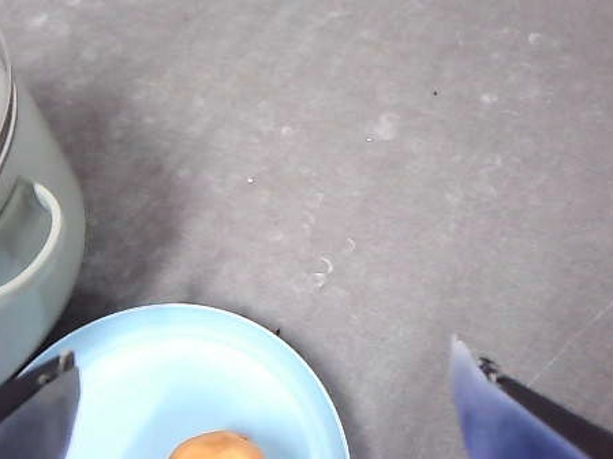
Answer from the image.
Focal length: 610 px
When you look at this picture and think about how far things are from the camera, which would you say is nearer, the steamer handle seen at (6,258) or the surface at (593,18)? steamer handle seen at (6,258)
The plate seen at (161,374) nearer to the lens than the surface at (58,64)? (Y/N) Y
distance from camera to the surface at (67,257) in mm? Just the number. 328
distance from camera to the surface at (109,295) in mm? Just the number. 391
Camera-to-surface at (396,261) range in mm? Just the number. 411
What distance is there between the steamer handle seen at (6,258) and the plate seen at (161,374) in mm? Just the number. 118
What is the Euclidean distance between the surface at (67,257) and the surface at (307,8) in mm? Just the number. 332
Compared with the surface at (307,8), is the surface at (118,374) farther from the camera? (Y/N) N
